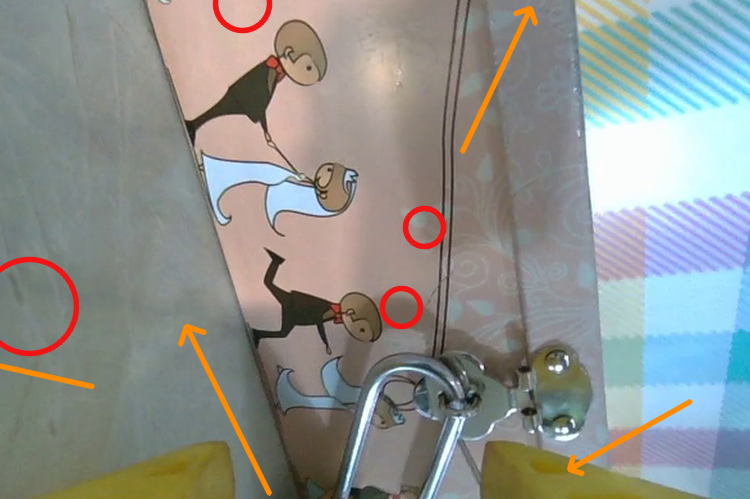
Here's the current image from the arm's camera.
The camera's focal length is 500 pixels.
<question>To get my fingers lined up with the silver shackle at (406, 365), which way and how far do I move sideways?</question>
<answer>Right 0.012 metres.</answer>
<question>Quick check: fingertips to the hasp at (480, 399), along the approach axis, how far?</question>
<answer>Roughly 0.028 metres.</answer>
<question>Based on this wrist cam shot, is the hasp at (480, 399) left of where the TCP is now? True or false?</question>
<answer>False.</answer>
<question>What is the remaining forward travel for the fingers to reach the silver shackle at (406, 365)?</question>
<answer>Roughly 0.031 metres.</answer>
